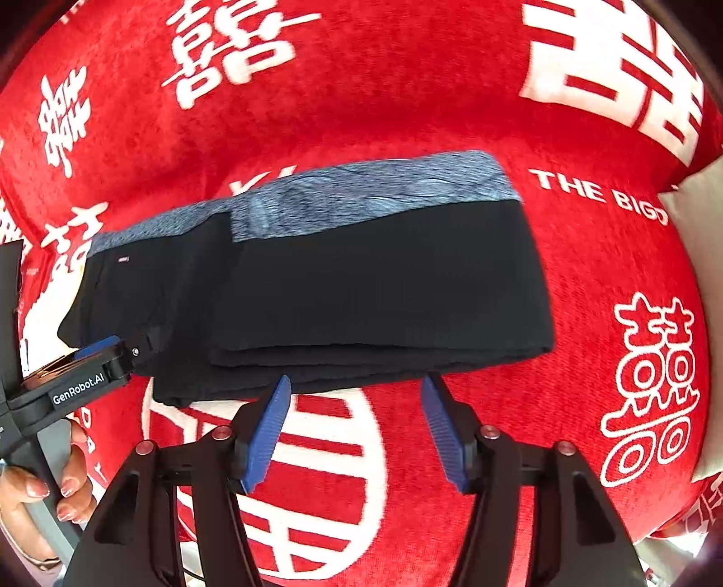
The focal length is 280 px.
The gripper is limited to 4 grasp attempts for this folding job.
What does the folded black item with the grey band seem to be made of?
It seems to be made of soft fabric.
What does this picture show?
A folded black garment with a mottled grey band lies on a red covering with white characters, with gripper jaws in front of it and a hand holding a second gripper at the left.
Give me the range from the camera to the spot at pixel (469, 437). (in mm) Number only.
71
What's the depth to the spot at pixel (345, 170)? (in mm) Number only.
206
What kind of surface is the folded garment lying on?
A red plush covering with white designs
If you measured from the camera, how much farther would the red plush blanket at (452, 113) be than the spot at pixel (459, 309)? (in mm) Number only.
64
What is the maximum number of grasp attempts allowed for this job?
The gripper is allowed at most 4 grasp attempts.
